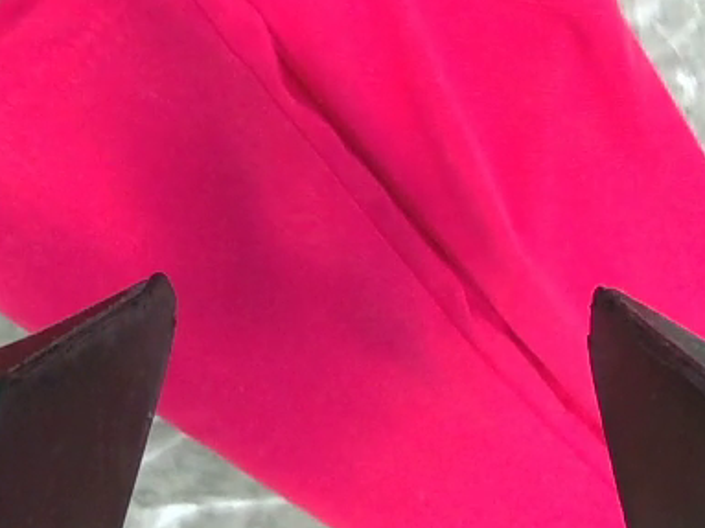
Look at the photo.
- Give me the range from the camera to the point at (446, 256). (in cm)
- About 25.0 cm from the camera.
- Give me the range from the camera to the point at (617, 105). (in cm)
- About 24.8 cm from the camera.
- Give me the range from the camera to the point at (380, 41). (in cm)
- About 21.0 cm from the camera.
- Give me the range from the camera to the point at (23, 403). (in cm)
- About 9.8 cm from the camera.
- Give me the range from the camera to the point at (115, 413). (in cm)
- About 12.6 cm from the camera.
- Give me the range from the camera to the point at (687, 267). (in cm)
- About 29.4 cm from the camera.
